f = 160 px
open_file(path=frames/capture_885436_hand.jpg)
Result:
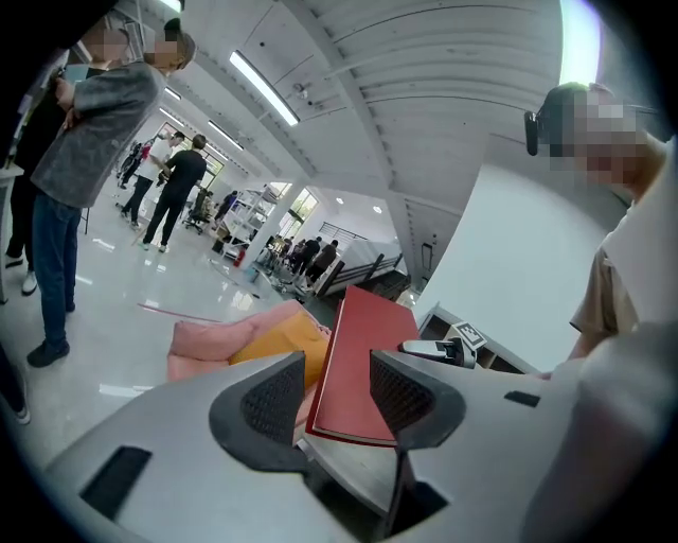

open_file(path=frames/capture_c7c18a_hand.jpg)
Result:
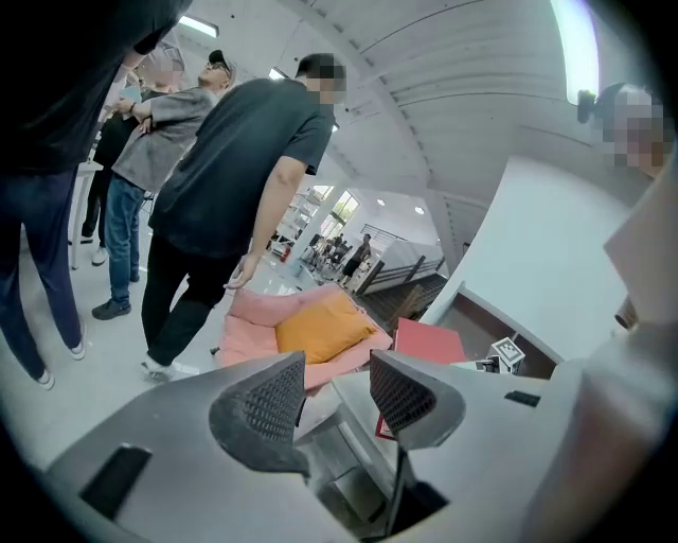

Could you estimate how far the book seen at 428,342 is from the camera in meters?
0.34 m.
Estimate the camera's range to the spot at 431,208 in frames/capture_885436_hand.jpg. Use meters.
2.26 m.
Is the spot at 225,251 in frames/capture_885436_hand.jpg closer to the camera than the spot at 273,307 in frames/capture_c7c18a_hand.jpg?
Nope.
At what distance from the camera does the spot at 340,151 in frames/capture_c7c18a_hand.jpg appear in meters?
2.98 m.
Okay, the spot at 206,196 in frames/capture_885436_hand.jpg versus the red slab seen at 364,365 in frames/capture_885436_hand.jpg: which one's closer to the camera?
The red slab seen at 364,365 in frames/capture_885436_hand.jpg.
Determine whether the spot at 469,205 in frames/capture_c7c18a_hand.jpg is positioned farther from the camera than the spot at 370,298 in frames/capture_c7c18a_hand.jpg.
Nope.
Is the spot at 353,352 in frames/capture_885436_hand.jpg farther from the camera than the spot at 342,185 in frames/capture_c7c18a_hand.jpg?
Nope.
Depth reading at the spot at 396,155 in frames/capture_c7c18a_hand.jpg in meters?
2.18 m.
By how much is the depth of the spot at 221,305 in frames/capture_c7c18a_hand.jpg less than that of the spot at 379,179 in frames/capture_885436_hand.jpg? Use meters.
1.01 m.
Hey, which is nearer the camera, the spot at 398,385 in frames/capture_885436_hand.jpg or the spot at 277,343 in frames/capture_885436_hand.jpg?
The spot at 398,385 in frames/capture_885436_hand.jpg.
